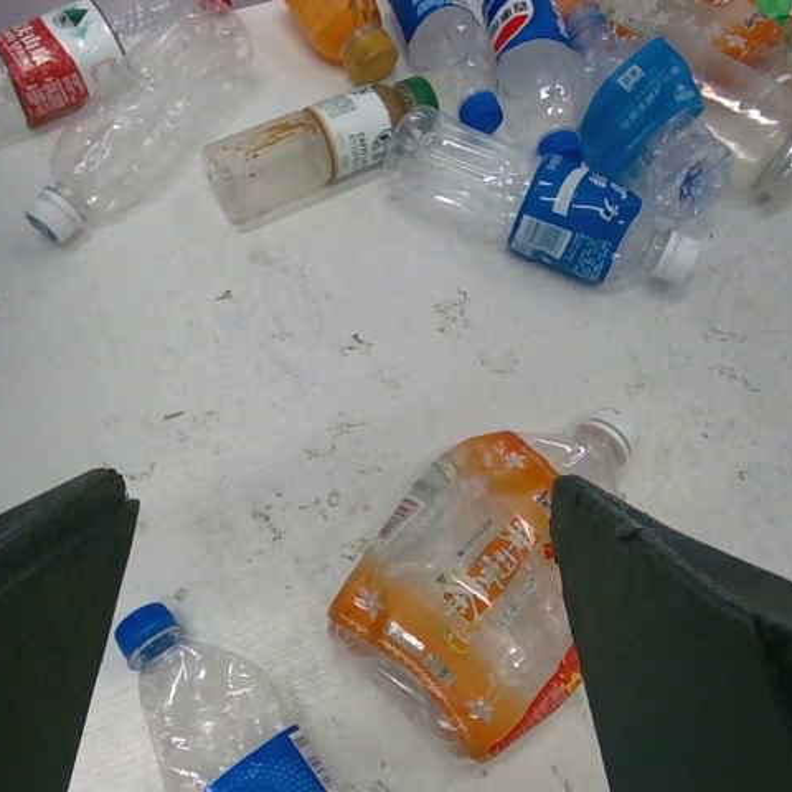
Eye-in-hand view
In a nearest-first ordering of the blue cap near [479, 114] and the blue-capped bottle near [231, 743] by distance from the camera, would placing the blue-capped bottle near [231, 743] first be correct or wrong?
correct
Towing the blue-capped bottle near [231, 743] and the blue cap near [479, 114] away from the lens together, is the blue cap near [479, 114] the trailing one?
no
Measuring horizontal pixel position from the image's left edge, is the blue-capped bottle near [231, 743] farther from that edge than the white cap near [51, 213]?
yes
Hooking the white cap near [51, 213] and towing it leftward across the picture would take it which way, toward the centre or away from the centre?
away from the centre
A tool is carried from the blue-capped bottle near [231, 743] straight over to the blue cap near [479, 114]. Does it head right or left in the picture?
right
